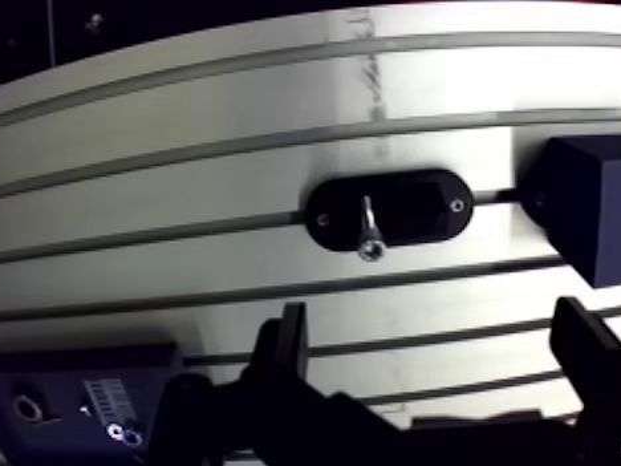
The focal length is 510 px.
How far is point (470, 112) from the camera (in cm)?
29.4
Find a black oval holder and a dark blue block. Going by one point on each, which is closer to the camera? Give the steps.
Black oval holder: pixel (389, 213), depth ≈ 30.3 cm
Dark blue block: pixel (619, 206), depth ≈ 24.5 cm
Depths: 24.5 < 30.3
Answer: dark blue block
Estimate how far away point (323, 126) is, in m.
0.297
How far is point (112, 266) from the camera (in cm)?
33.0
